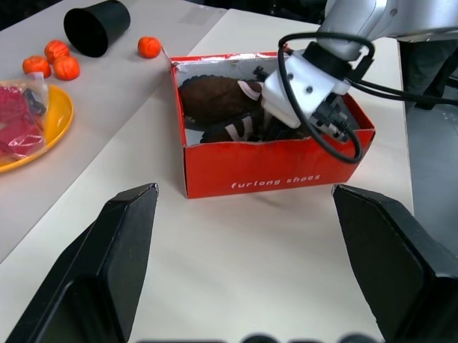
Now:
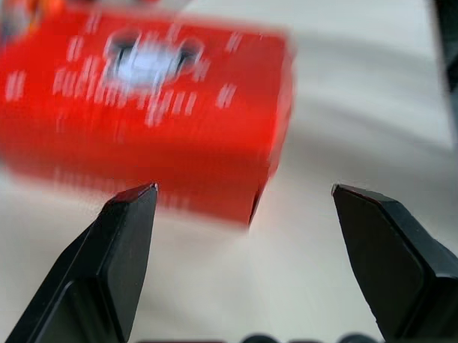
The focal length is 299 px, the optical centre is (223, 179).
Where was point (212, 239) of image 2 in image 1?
[213, 295]
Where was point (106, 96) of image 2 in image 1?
hidden
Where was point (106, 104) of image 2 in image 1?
hidden
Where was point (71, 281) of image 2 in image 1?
on the gripper
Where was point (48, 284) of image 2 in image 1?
on the gripper
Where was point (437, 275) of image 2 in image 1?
on the gripper
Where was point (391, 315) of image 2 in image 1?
on the gripper
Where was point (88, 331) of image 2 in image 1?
on the gripper
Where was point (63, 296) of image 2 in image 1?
on the gripper
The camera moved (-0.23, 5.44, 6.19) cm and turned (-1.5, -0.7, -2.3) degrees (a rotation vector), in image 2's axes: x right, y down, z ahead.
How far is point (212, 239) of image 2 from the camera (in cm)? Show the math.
Match in image 1: (213, 295)
Lens distortion: small
Corrected for the turn = (213, 295) rotated by (1.5, 0.7, 2.3) degrees = (212, 286)
Shift in y = 286 - 239 = 47 px
Pixels from centre = 286 - 179 = 107 px
Depth = (focal length × move down - pixels from centre × move ahead) / shift = (299 × 5.44 - 107 × 6.19) / 47 = (1626.56 - 662.33) / 47 = 964.23 / 47 = 20.5 cm
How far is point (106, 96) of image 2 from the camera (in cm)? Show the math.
Match in image 1: hidden, so can't triangulate
Depth by eye ≈ 17.0 cm
